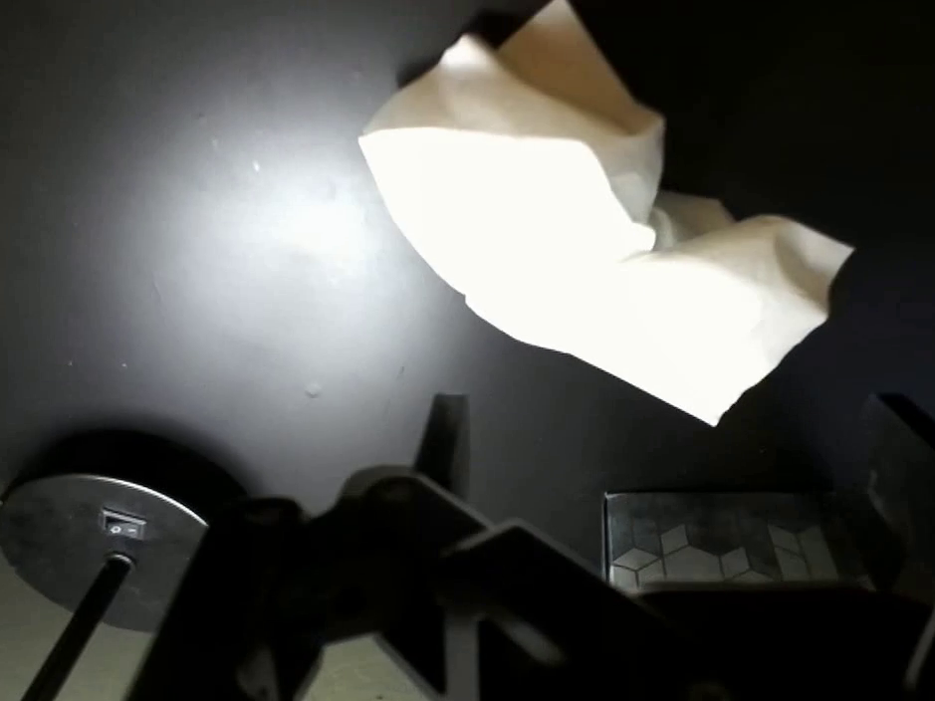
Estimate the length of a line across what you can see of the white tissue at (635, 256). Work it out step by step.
Actual span: about 15.8 cm
Edge pixels: (427, 73), (767, 372)
Span in the image = sqrt((767 - 427)^2 + (372 - 73)^2) = 453 px
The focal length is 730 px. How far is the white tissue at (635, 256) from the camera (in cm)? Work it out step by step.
Depth = focal length * actual span / span in the image = 730 * 15.8 / 453 = 25.5 cm
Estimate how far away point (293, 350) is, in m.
0.325
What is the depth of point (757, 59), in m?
0.245
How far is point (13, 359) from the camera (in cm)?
33.4
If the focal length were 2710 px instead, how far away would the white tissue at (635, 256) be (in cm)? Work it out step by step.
Depth = focal length * actual span / span in the image = 2710 * 15.8 / 453 = 94.5 cm
